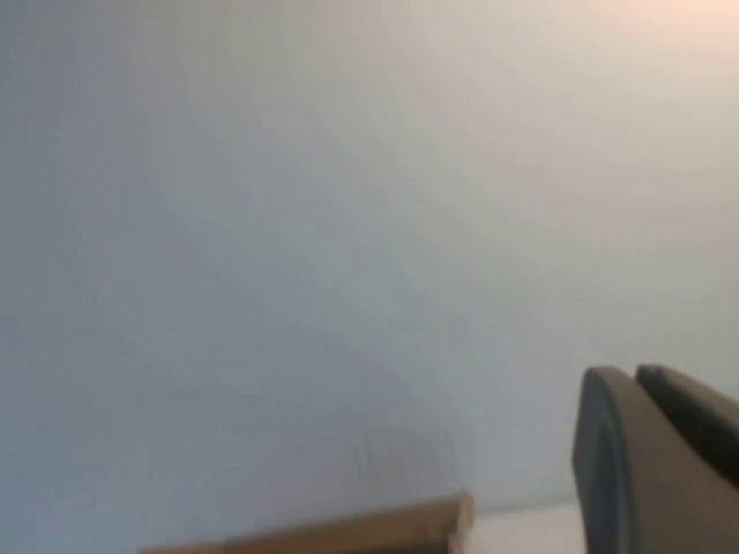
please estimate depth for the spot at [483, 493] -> 885mm
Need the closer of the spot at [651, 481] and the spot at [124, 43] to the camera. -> the spot at [651, 481]
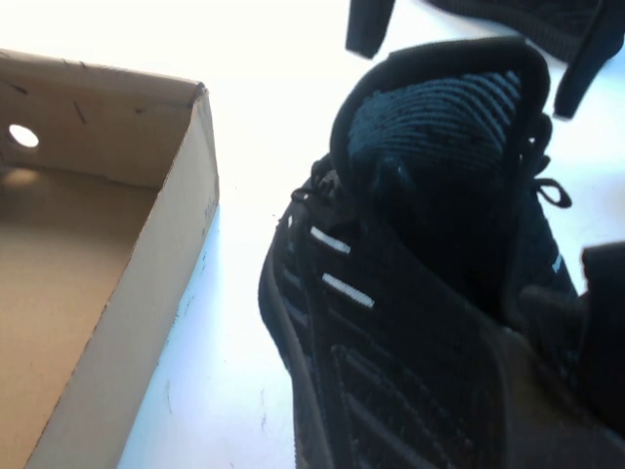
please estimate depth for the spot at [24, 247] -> 481mm
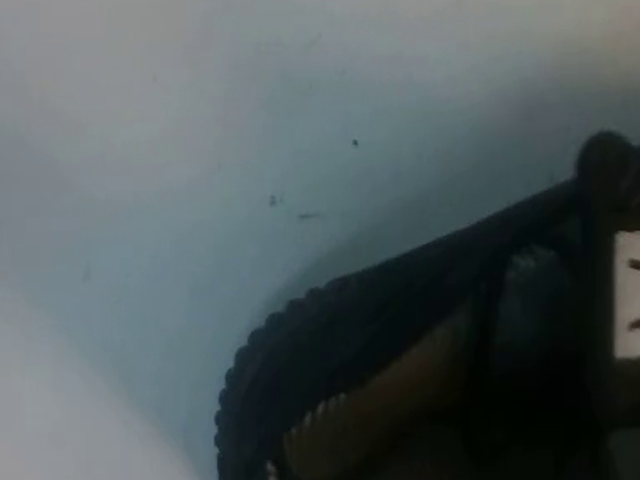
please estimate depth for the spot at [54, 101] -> 336mm
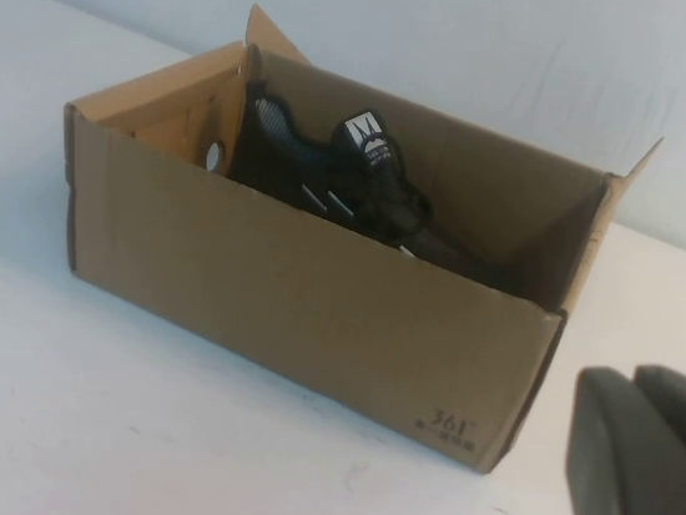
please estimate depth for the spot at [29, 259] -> 535mm
